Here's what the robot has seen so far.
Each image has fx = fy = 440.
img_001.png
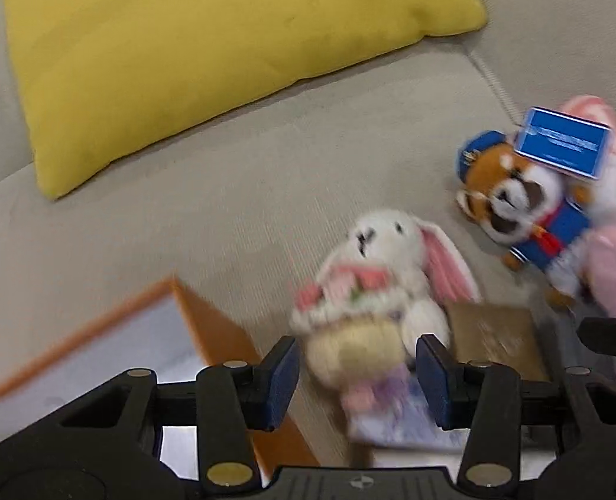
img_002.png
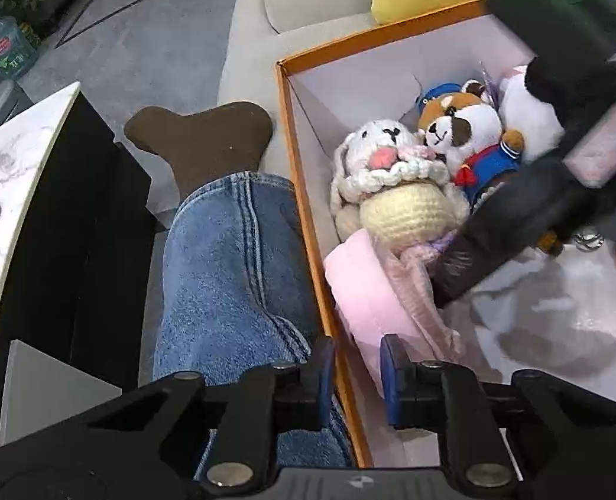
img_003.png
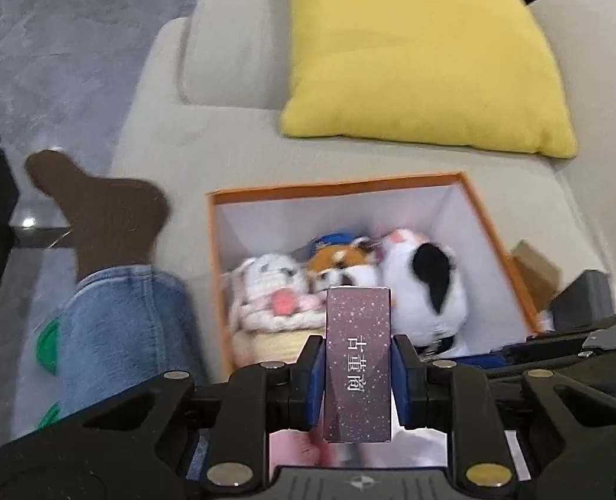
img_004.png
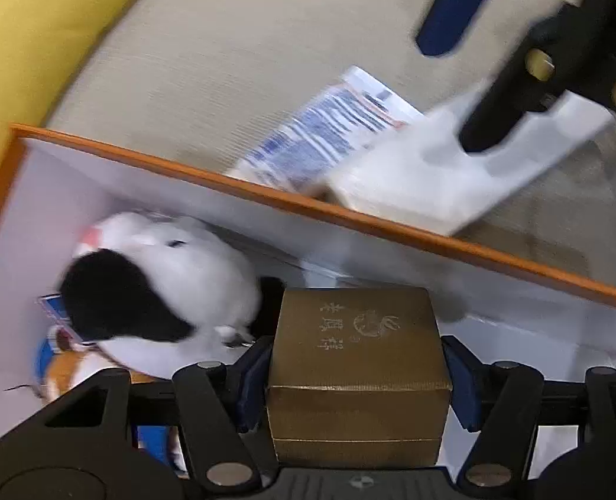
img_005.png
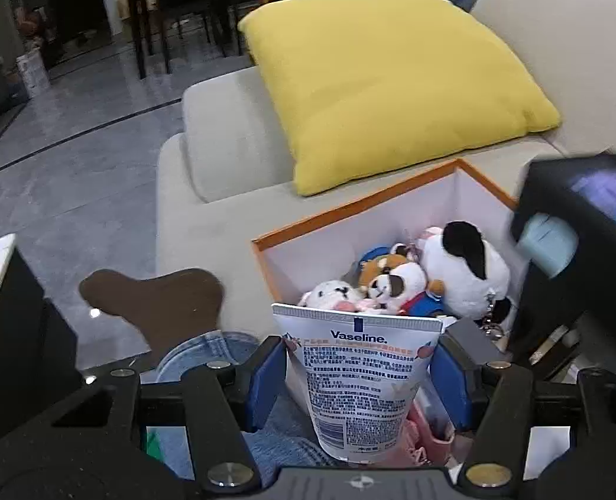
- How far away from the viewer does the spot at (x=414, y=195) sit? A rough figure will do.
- approx. 40 centimeters
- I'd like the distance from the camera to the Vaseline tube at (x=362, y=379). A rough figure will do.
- approx. 13 centimeters
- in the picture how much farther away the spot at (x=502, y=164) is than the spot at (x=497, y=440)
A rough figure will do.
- approx. 54 centimeters
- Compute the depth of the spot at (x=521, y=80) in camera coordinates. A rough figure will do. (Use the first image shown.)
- approx. 30 centimeters
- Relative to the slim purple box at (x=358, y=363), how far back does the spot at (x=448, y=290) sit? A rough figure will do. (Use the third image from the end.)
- approx. 20 centimeters
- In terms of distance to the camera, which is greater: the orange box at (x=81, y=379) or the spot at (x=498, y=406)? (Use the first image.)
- the orange box at (x=81, y=379)
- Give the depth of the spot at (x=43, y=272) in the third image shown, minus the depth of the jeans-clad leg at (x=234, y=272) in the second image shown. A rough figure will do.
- 53 centimeters
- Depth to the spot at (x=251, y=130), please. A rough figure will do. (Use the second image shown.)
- approx. 39 centimeters
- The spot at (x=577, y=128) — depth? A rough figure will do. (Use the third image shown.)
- approx. 55 centimeters
